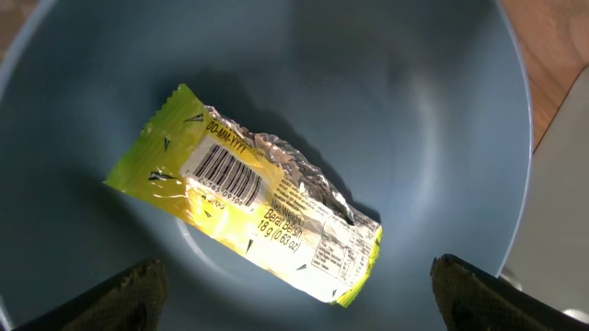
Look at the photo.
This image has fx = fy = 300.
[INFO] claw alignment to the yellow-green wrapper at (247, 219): Left by 18 millimeters, then up by 3 millimeters
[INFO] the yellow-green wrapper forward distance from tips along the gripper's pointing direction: 24 millimeters
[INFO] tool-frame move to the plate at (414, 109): Right by 61 millimeters, then up by 31 millimeters, then forward by 80 millimeters
